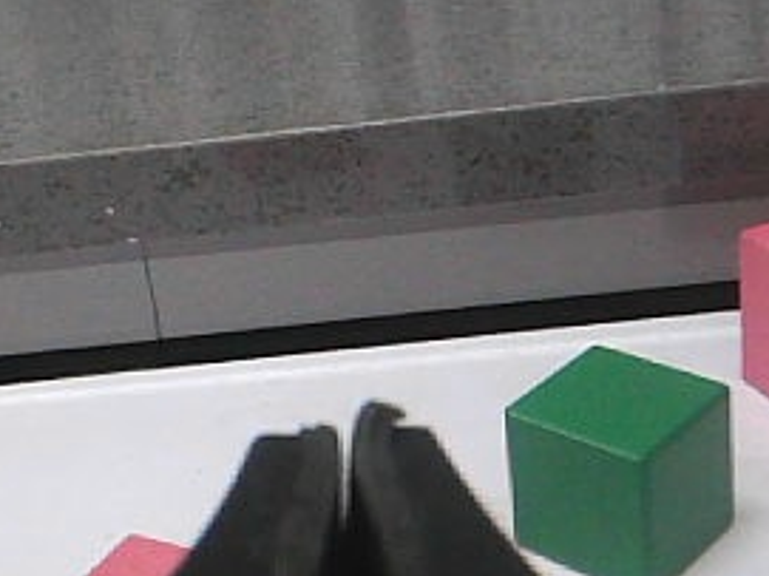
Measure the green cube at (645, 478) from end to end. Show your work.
Actual size ≈ 7.4 cm
Endpoints: (505, 434), (732, 506)
Apparent size = √((732 − 505)² + (506 − 434)²) = 238 px
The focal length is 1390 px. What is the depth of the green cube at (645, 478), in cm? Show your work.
Depth = focal length × actual size ÷ apparent size = 1390 × 7.4 ÷ 238 = 43.2 cm
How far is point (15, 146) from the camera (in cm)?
55.7
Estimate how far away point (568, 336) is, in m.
0.56
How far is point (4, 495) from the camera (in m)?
0.51
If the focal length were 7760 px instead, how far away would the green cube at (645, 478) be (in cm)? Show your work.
Depth = focal length × actual size ÷ apparent size = 7760 × 7.4 ÷ 238 = 241.3 cm
